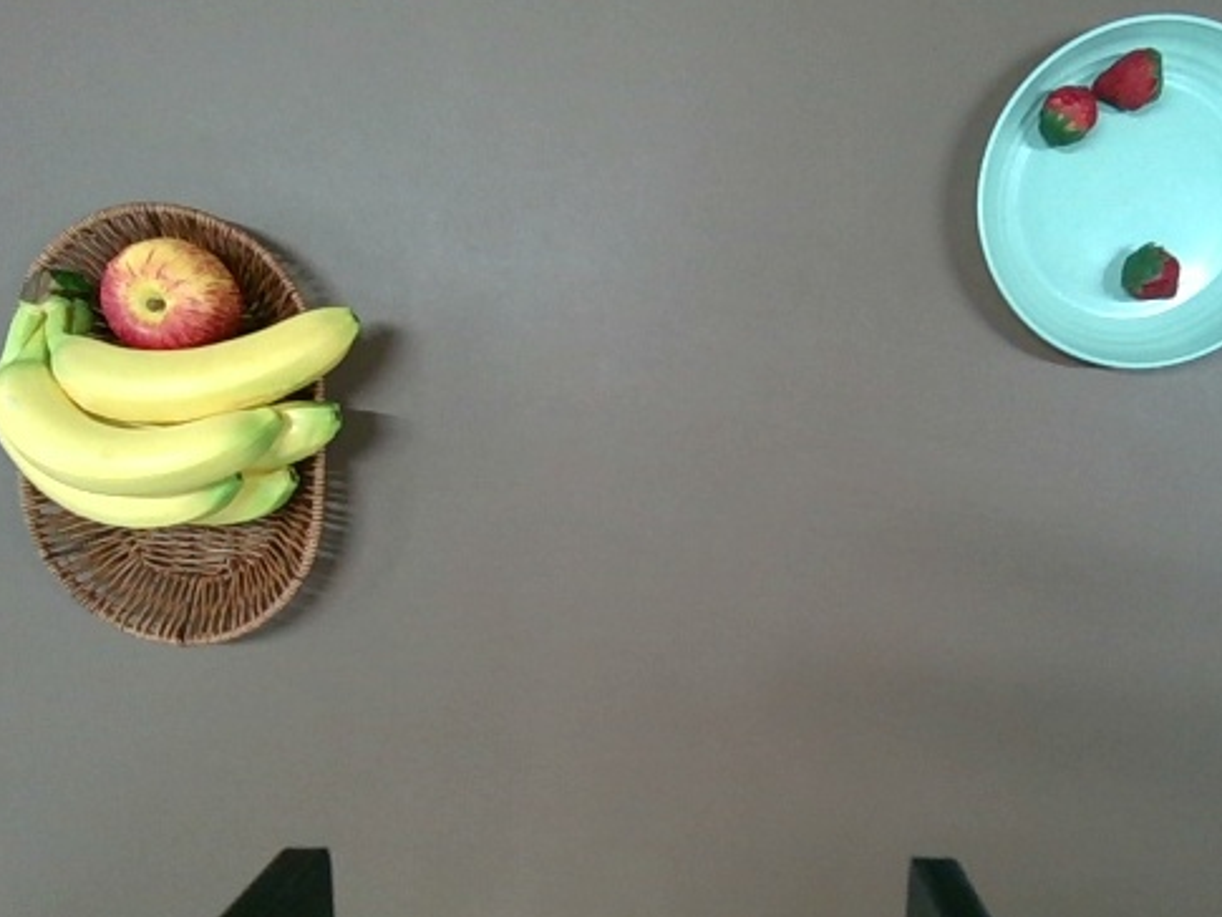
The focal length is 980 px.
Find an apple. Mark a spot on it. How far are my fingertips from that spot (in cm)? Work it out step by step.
Where the fingertips would meet: pixel (622, 911), depth ≈ 16.4 cm
Apple: pixel (170, 296), depth ≈ 56.0 cm
Ahead = object depth − fingertip depth = 56.0 − 16.4 = 39.6 cm
Right of the fingertips ≈ -28.6 cm
Down from the fingertips ≈ -20.5 cm
Total distance = √(ahead² + right² + down²) = √(39.6² + (-28.6)² + (-20.5)²) = 53.0 cm
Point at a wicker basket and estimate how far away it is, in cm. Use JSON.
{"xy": [192, 578], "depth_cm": 65.2}
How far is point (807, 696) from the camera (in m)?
0.66
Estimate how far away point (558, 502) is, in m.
0.64
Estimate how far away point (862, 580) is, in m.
0.64
